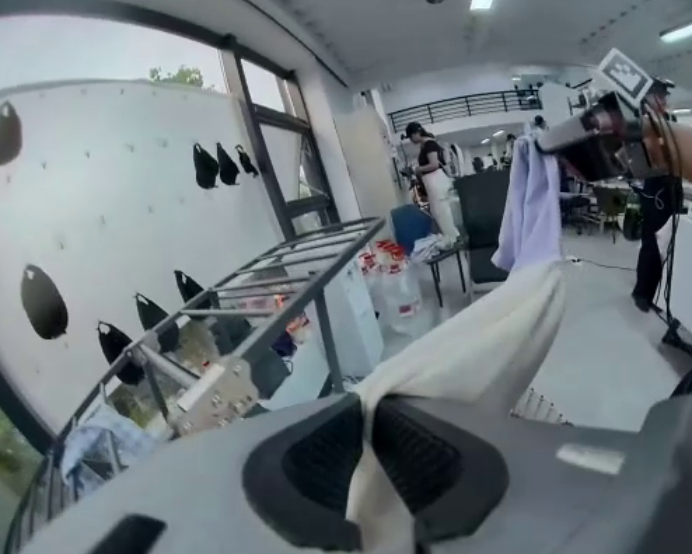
Measured from the camera, pixel (x=269, y=198) is 1.48 metres away.
distance from pixel (x=269, y=198) to pixel (x=376, y=253) is roughly 1.01 metres
Straight-line distance, pixel (x=356, y=313) to pixel (x=167, y=354): 0.90 metres.
